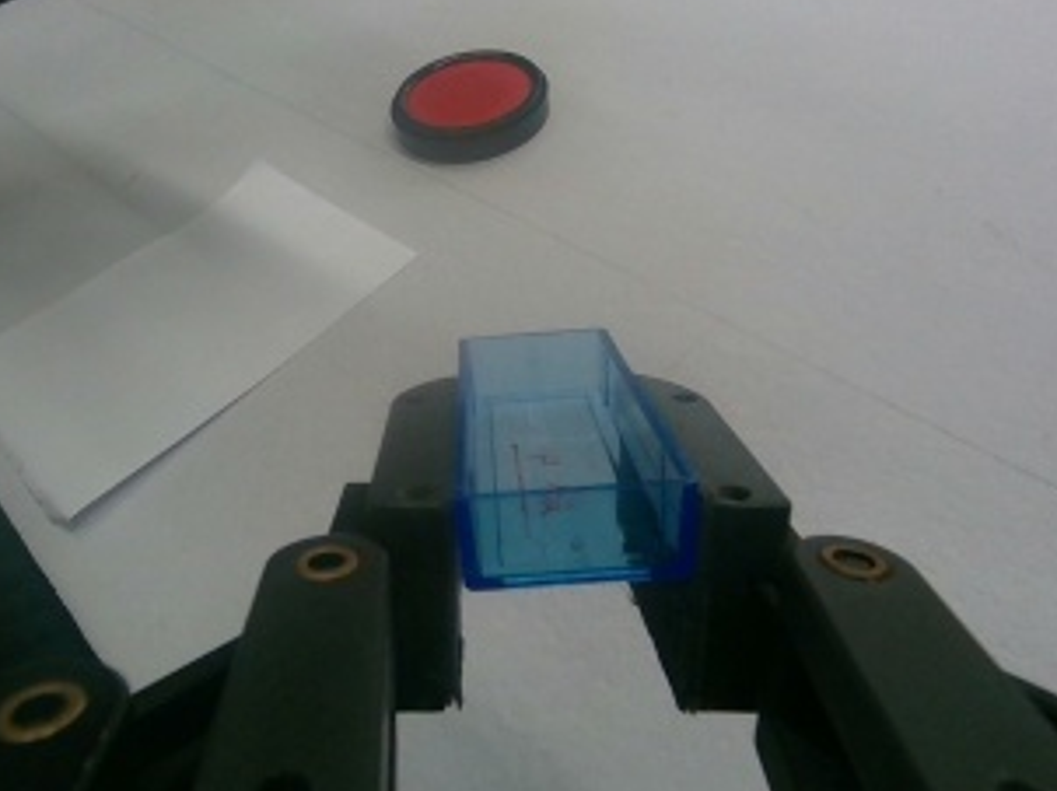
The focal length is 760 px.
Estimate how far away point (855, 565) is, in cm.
7.1
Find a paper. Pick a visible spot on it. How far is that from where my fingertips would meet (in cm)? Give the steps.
Where the fingertips would meet: at (534, 442), depth ≈ 11.2 cm
Paper: at (180, 330), depth ≈ 28.1 cm
Forward = object depth - fingertip depth = 28.1 - 11.2 = 16.9 cm
Right of the fingertips ≈ -11.8 cm
Down from the fingertips ≈ -3.1 cm
Total distance = sqrt(forward^2 + right^2 + down^2) = sqrt(16.9^2 + (-11.8)^2 + (-3.1)^2) = 20.8 cm
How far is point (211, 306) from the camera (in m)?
0.287
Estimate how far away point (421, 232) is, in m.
0.294
